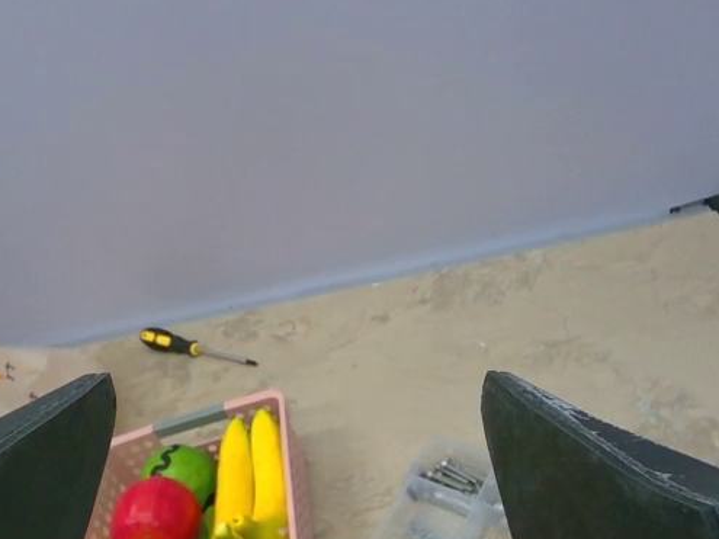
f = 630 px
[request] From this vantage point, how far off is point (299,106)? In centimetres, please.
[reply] 72.4 cm
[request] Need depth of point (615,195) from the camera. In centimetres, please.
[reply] 79.5 cm
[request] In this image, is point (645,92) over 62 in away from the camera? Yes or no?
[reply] No
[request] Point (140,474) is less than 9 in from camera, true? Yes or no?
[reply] No
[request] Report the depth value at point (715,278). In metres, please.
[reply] 0.689 m
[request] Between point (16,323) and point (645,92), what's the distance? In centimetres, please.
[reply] 92.7 cm
